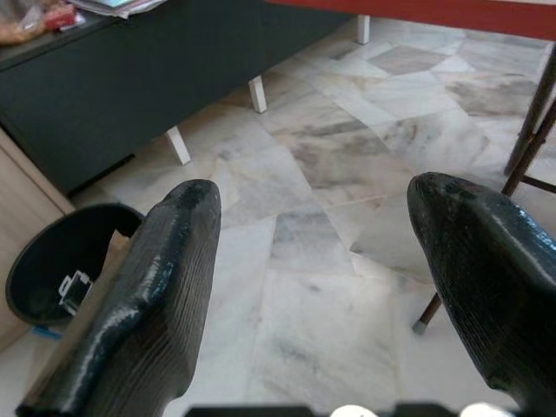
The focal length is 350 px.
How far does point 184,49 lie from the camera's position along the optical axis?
939mm

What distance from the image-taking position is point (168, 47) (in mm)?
911

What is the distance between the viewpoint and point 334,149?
1190mm

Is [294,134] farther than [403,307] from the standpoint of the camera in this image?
Yes

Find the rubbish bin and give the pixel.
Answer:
(61, 261)

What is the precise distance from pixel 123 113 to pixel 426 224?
0.97 metres

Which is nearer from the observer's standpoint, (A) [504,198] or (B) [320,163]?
(A) [504,198]

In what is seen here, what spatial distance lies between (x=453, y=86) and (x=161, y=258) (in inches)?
59.37

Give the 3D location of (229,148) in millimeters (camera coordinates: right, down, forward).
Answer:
(-176, -186, 1282)

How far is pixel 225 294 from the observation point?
897 mm

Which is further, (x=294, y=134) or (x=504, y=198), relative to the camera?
(x=294, y=134)

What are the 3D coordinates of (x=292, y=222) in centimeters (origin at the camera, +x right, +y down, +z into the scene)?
(4.2, 6.6, 101.4)

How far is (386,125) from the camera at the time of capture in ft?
4.05

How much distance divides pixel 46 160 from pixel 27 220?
0.619ft

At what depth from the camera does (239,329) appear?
0.83 meters

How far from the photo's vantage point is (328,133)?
1.25 metres

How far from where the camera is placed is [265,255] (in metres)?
0.95

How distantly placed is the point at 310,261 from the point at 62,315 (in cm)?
58.3
